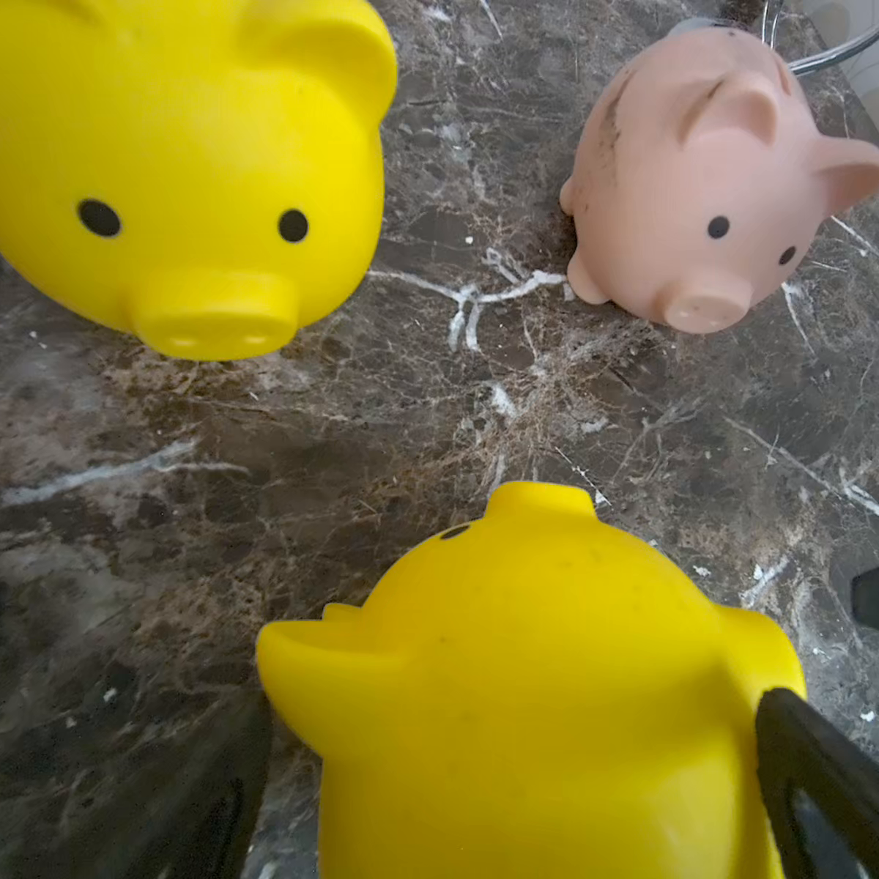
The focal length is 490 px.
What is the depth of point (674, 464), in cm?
24.3
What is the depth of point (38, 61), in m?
0.09
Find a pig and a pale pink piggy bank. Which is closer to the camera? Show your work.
Pig: at (161, 144), depth ≈ 9.7 cm
Pale pink piggy bank: at (699, 196), depth ≈ 18.0 cm
Compare the depths: 9.7 < 18.0
Answer: pig
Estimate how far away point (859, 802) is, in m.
0.07
